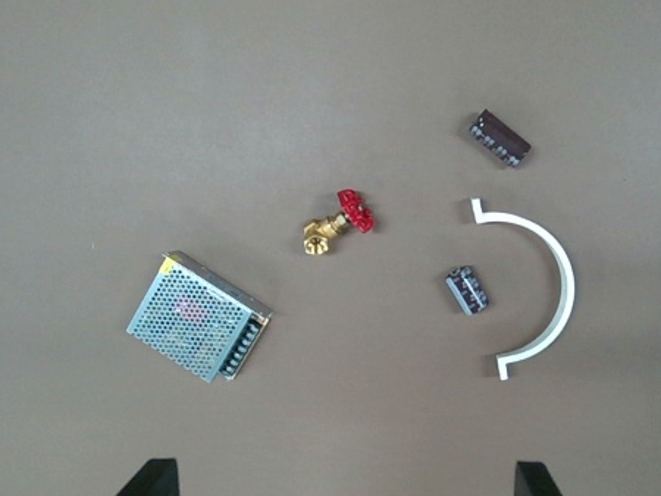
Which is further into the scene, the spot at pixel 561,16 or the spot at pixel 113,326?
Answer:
The spot at pixel 113,326 is more distant.
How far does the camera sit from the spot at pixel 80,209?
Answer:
Maybe 67 cm.
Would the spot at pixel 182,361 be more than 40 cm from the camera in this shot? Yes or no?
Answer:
yes
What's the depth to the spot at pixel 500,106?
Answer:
About 59 cm from the camera.
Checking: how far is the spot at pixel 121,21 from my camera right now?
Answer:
Around 64 cm.
